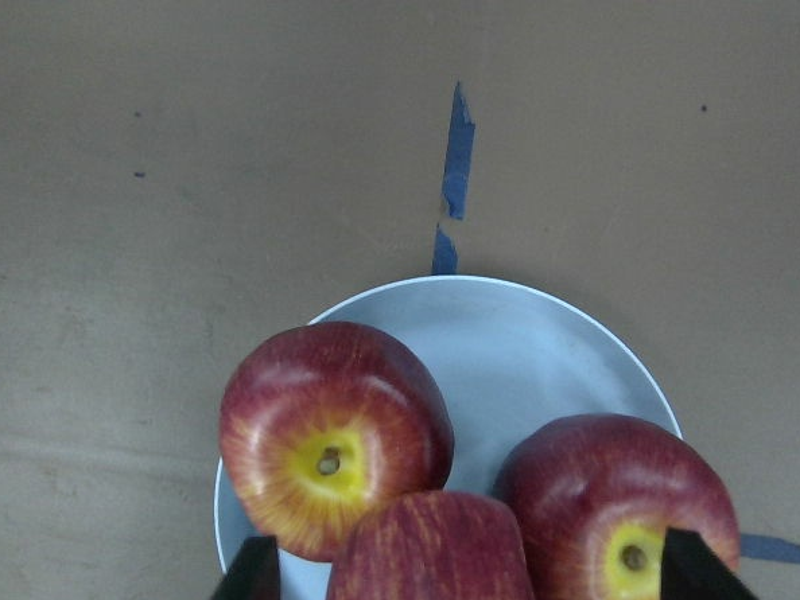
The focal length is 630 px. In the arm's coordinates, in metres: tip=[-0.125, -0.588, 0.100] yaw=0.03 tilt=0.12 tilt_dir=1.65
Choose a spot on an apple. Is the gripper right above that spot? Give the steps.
Apple: pixel (334, 423)
Where the gripper would land: (466, 549)
Error right in the image ≈ -0.037 m
Error up in the image ≈ 0.029 m
Image right, in the arm's axes = (cos(yaw), sin(yaw)) = (cos(0.03), sin(0.03)) = (1.000, 0.030)
Image up, in the arm's axes = (-sin(yaw), cos(yaw)) = (-0.030, 1.000)
Move = error right * image right + error up * image up = -0.037 * (1.000, 0.030) + 0.029 * (-0.030, 1.000) = (-0.038, 0.028) m
Goal = tip + move = (-0.125, -0.588) + (-0.038, 0.028) = (-0.163, -0.560) m
Length of the move = sqrt((-0.038)^2 + 0.028^2) = 0.047 m
Lined up (within 0.02 m)? 0.047 >= 0.02, so no
